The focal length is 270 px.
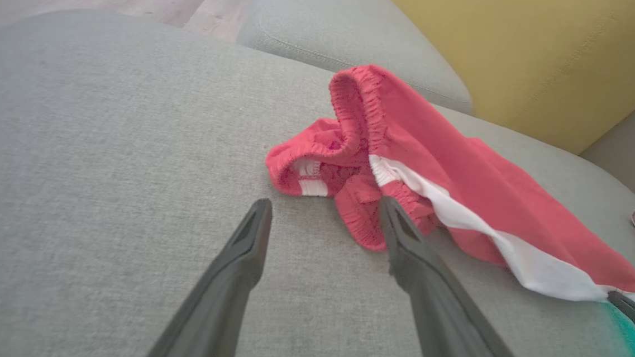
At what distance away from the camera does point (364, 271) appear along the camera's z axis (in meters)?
0.176

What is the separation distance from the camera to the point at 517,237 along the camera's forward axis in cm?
18.6

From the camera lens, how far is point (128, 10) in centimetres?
108.1

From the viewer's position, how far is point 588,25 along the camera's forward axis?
19.29 inches

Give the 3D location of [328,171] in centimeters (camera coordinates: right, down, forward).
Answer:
(0.8, -0.5, 19.6)

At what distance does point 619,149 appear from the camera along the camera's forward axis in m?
0.634

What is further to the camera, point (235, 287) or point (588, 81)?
point (588, 81)

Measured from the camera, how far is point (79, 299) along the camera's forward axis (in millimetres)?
123

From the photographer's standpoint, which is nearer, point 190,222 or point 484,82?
point 190,222

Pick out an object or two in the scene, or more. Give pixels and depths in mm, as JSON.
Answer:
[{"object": "bunched waistband", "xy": [352, 136], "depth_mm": 172}, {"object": "yellow cushion", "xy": [524, 41], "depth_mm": 600}]

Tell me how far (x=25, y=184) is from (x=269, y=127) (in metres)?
0.160

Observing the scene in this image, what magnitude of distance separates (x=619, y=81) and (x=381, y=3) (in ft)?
2.317

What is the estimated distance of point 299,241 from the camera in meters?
0.175

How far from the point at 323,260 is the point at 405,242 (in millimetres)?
98

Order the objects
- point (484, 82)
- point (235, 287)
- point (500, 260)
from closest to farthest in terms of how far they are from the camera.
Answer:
point (235, 287)
point (500, 260)
point (484, 82)

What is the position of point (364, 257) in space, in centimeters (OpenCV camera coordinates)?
(3.1, 5.3, 18.2)

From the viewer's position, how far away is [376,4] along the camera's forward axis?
0.877 metres

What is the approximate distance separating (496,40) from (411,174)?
0.730 metres
